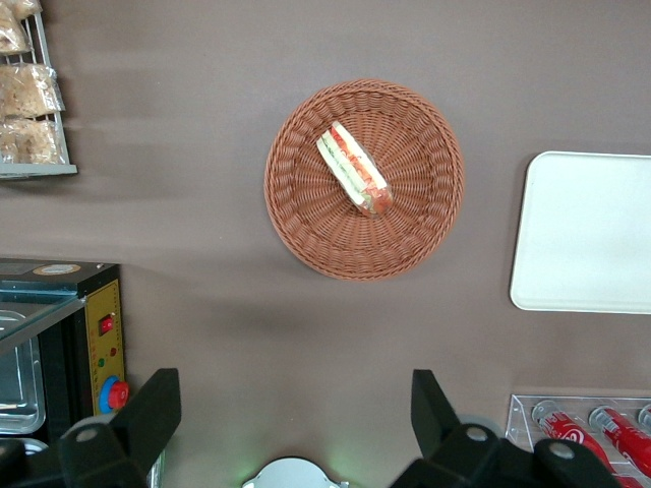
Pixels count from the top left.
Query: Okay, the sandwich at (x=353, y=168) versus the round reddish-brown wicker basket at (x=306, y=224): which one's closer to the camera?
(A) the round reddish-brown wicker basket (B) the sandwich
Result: B
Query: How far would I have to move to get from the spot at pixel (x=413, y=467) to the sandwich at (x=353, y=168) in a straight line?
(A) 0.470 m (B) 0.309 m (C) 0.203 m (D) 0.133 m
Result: A
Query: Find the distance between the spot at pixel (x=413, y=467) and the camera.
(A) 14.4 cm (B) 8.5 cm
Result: B
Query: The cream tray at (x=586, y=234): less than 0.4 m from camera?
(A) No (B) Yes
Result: A
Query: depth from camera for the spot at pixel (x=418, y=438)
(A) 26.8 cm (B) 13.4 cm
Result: B
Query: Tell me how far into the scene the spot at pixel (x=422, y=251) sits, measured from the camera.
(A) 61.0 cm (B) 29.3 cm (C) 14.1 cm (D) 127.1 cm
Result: A
